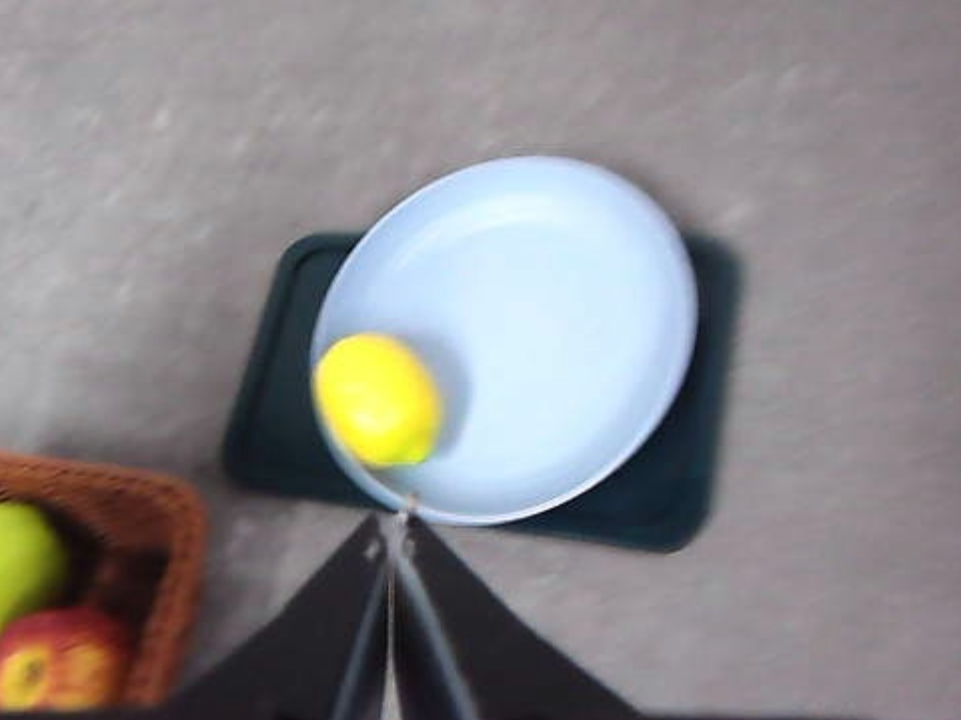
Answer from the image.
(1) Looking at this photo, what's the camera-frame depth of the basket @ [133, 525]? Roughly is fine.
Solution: About 494 millimetres
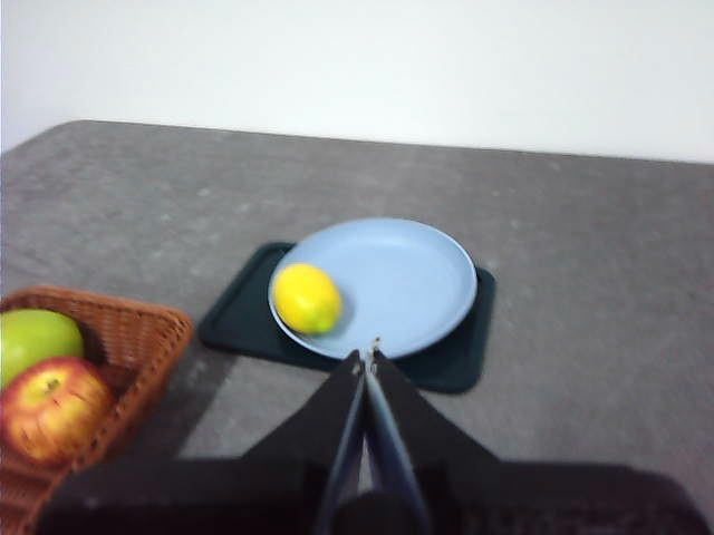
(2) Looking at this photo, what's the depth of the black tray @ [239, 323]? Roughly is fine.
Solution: About 490 millimetres
